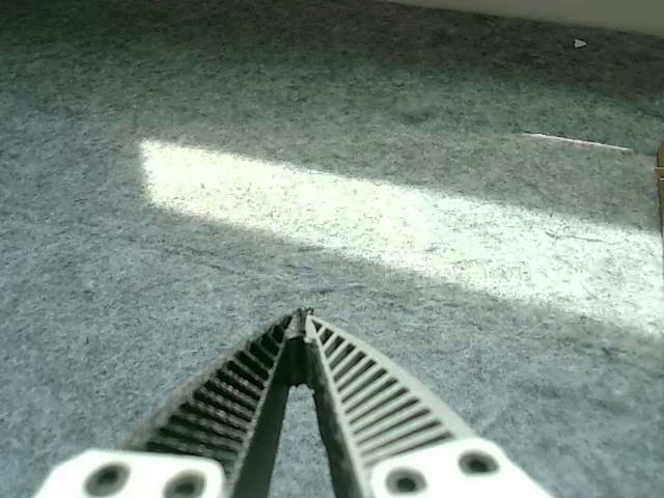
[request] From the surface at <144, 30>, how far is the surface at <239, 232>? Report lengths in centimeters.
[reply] 23.9
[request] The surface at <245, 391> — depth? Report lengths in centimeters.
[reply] 9.9
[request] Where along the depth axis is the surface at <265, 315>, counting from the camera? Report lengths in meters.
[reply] 0.218
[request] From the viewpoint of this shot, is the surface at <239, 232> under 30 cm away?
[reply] yes
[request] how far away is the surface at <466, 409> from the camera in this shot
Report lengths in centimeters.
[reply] 19.1
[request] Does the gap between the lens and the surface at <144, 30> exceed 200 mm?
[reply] yes
